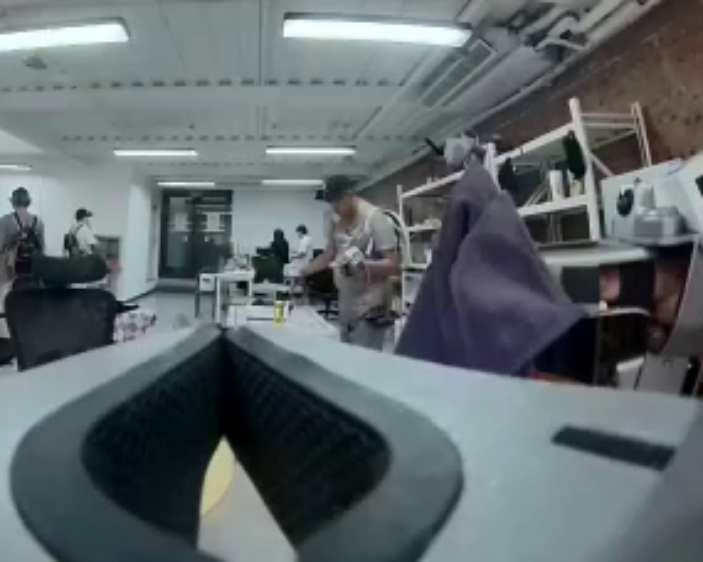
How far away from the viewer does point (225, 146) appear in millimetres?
4285

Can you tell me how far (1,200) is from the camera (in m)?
3.697

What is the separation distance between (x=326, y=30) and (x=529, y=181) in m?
2.111

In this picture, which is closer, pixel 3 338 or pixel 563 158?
pixel 3 338

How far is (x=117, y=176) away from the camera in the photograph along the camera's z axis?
13.071 feet

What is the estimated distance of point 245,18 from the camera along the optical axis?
2.158 m

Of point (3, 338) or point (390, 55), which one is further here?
point (390, 55)

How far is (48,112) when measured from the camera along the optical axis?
9.928 ft

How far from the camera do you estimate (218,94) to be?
3281mm

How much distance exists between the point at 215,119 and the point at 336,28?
2606mm

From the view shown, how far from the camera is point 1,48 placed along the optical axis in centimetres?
136.8

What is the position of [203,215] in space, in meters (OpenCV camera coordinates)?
(-2.093, -0.870, 5.047)

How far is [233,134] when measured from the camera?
4.259 m

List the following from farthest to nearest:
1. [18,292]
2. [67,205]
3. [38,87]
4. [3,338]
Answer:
1. [67,205]
2. [38,87]
3. [3,338]
4. [18,292]

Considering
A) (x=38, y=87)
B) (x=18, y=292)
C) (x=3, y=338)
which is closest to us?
(x=18, y=292)

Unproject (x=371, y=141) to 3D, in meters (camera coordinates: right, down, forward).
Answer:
(0.335, -1.837, 4.935)

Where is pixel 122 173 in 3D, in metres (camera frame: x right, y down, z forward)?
(-2.879, -1.240, 3.988)

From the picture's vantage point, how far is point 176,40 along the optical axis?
229.5 cm

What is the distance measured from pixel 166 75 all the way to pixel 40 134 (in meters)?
2.046

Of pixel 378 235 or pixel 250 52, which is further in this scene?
pixel 250 52

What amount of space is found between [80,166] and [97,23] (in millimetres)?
3313

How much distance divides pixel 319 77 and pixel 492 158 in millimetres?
1796

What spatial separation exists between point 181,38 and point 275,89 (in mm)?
1281
